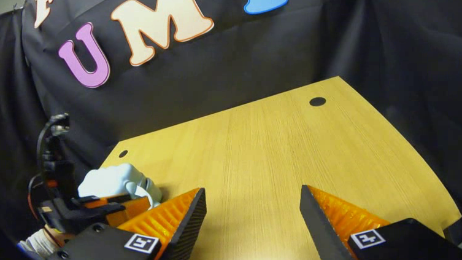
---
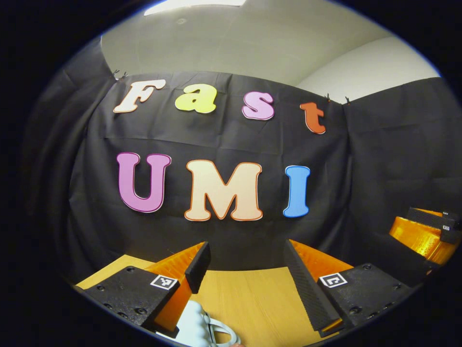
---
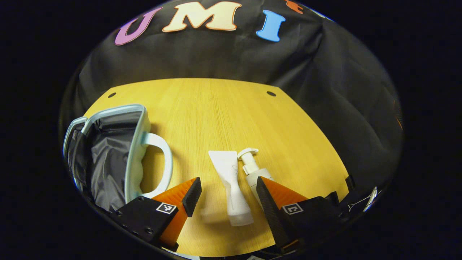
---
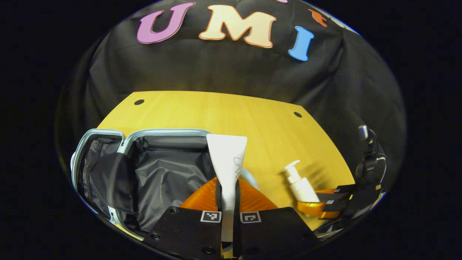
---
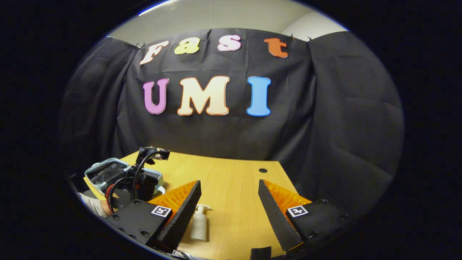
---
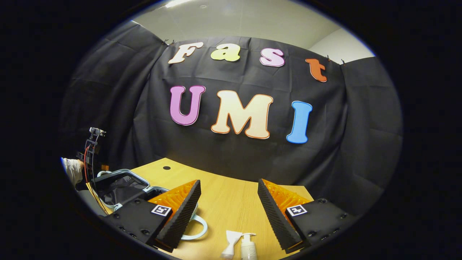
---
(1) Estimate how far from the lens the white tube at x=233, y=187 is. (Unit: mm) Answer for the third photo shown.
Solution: 162
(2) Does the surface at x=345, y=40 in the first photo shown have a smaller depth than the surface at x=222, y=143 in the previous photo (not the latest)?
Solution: yes
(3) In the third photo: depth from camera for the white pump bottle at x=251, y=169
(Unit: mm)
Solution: 191
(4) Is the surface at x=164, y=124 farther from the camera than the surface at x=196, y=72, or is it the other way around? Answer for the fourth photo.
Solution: surface at x=196, y=72
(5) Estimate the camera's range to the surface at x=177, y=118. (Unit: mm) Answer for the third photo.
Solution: 287
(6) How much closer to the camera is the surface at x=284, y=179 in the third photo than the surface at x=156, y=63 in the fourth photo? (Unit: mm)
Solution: 186
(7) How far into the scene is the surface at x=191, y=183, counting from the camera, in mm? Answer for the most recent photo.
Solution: 132
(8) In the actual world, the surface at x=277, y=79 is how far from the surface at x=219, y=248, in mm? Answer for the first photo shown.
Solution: 695
